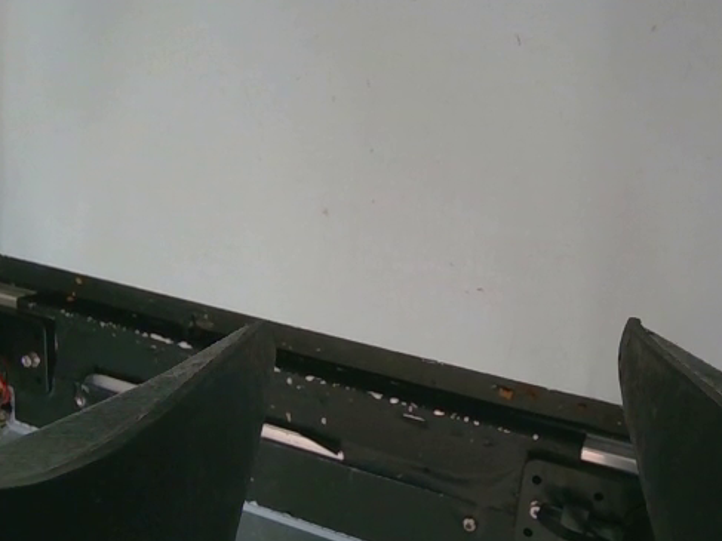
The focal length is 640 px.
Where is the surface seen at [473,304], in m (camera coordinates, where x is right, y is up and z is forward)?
(0.074, -0.022, 0.413)

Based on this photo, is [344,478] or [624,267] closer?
[624,267]

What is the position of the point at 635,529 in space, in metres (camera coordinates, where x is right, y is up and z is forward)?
(0.167, -0.159, 0.371)

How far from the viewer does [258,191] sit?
0.47 metres

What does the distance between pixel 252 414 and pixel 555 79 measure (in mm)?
296

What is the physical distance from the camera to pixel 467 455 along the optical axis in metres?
0.43

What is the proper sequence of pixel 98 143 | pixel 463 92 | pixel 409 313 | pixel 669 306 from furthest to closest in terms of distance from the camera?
pixel 98 143 > pixel 409 313 > pixel 463 92 > pixel 669 306

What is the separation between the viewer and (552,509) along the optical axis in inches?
16.14

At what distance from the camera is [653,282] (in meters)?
0.36

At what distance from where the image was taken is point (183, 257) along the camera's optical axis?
0.51 metres

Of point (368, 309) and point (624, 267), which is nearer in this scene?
point (624, 267)

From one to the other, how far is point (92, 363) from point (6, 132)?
202 mm

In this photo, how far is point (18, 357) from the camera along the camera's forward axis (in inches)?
23.55

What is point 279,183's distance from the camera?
459 mm

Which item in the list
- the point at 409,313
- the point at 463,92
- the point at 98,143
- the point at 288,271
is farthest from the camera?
the point at 98,143

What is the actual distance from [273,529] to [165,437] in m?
0.46

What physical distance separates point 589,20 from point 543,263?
14.5 cm

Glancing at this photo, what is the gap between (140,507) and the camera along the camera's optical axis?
0.297 feet

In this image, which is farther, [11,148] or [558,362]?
[11,148]

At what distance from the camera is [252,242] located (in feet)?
1.57

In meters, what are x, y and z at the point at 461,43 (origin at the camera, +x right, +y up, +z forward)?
(0.062, 0.138, 0.382)

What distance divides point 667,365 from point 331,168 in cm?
34.8

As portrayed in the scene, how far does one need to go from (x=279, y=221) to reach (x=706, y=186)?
0.28 metres
